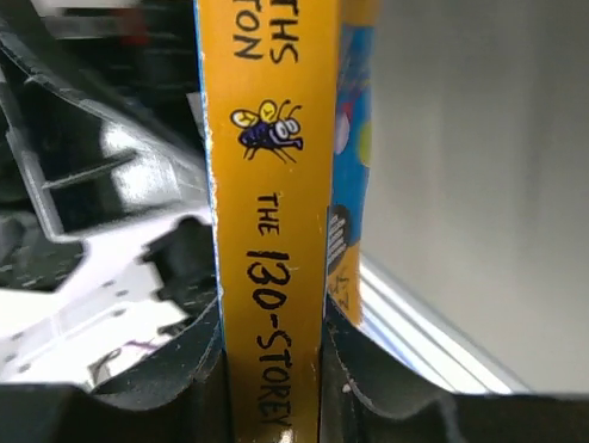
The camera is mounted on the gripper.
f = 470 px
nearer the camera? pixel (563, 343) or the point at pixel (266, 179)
The point at pixel (266, 179) is closer to the camera.
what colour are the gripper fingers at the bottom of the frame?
Black
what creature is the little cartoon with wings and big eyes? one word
Fly
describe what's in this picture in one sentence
A black gripper is holding a book upright by its lower end, with the spine reading "THE 130-STOREY" facing the camera, in front of a plain pale surface and blurred dark and white items on the left.
